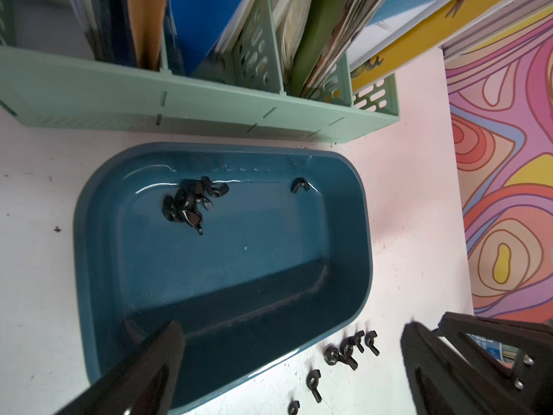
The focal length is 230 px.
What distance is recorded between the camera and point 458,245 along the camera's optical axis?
501 mm

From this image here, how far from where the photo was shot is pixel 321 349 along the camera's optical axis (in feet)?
0.958

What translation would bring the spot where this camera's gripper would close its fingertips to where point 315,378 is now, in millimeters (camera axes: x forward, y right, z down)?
(183, 41, 143)

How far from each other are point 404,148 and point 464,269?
0.323 metres

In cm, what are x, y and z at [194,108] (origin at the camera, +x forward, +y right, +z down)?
(17.4, -5.9, -6.8)

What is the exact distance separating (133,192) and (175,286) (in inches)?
3.27

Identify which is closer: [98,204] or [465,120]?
[98,204]

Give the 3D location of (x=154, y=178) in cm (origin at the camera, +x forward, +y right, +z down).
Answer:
(20.0, -10.1, -2.3)

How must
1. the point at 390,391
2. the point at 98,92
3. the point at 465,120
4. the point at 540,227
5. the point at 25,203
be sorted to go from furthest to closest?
the point at 465,120 → the point at 540,227 → the point at 390,391 → the point at 25,203 → the point at 98,92

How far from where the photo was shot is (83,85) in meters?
0.132

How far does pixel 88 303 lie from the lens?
0.440ft

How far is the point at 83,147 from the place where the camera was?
18.7 cm

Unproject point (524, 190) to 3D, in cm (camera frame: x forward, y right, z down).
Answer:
(47.5, 55.0, -3.6)

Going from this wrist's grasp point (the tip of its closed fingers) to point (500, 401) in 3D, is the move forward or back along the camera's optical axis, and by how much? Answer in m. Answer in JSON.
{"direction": "back", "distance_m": 0.041}

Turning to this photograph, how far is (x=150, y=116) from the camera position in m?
0.177

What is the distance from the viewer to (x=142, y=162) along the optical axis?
164mm

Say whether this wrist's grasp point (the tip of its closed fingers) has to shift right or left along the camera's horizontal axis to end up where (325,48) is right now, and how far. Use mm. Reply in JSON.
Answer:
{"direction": "right", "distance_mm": 33}

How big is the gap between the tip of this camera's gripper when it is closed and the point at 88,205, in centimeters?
12.8

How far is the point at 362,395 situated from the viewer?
0.323m

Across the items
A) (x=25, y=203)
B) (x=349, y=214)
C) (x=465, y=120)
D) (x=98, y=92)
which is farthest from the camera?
(x=465, y=120)

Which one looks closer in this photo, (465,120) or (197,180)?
(197,180)

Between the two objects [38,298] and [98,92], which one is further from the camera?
[38,298]

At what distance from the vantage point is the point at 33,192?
0.173 meters

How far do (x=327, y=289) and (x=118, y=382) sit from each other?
0.825ft

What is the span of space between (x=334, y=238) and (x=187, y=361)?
0.639ft

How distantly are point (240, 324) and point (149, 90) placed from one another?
20.2 centimetres

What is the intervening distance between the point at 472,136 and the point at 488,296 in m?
0.379
